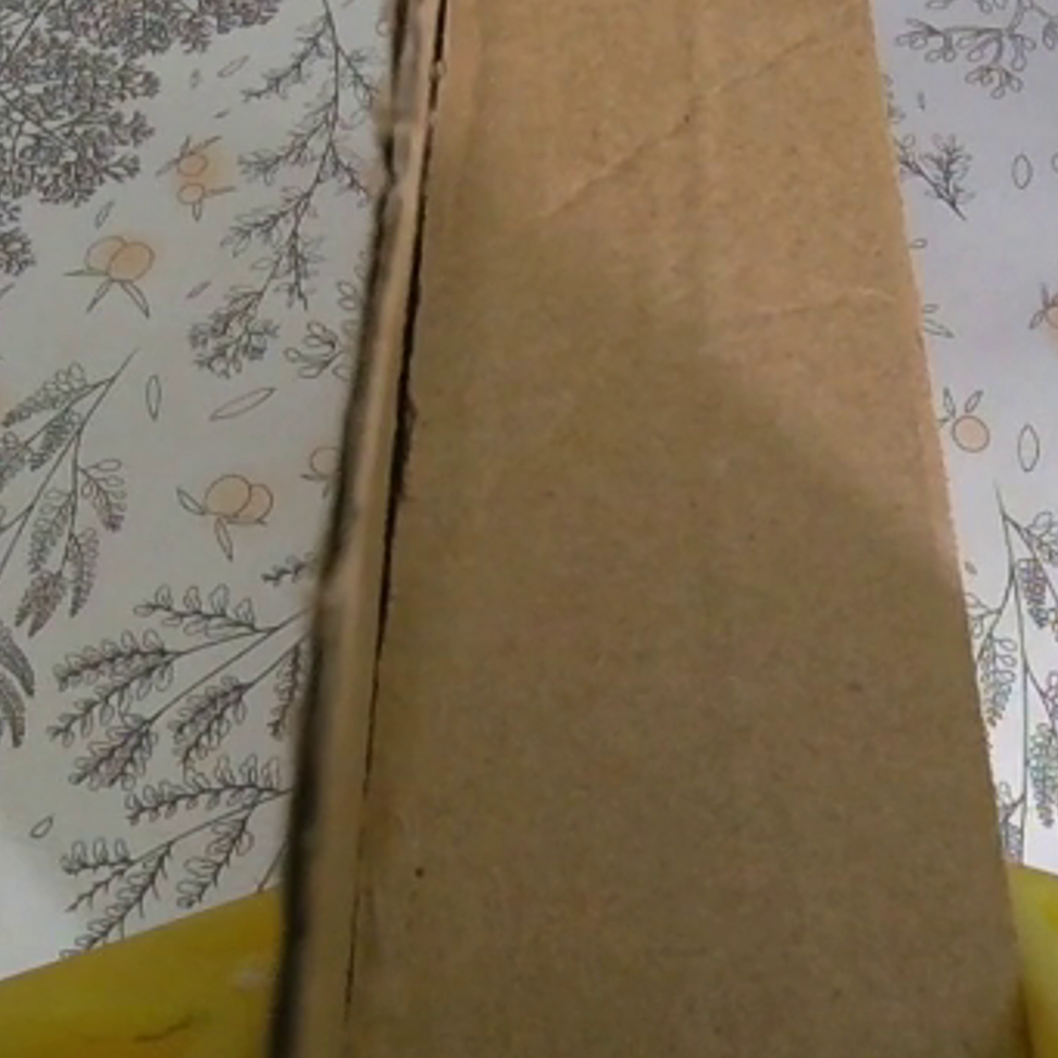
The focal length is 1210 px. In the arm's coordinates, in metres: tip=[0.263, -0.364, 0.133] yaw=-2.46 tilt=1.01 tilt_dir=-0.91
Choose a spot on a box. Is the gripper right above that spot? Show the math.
Box: pixel (659, 519)
Spot straight below the gripper: (660, 928)
Gap right in the image ≈ -0.001 m
Gap up in the image ≈ 0.019 m
Image right, in the arm's axes = (cos(yaw), sin(yaw)) = (cos(-2.46), sin(-2.46)) = (-0.777, -0.630)
Image up, in the arm's axes = (-sin(yaw), cos(yaw)) = (0.630, -0.777)
Move = gap right * image right + gap up * image up = -0.001 * (-0.777, -0.630) + 0.019 * (0.630, -0.777) = (0.013, -0.014) m
Goal = tip + move = (0.263, -0.364) + (0.013, -0.014) = (0.276, -0.378) m
Length of the move = sqrt(0.013^2 + (-0.014)^2) = 0.019 m
Lined up (within 0.02 m)? 0.019 < 0.02, so yes
